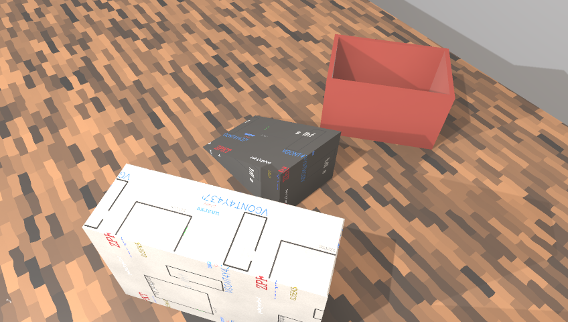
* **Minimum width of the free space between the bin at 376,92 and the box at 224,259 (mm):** 158
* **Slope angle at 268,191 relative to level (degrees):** 90
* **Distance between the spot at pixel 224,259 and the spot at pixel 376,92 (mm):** 219
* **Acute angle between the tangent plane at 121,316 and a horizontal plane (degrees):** 0
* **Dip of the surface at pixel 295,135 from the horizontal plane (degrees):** 29
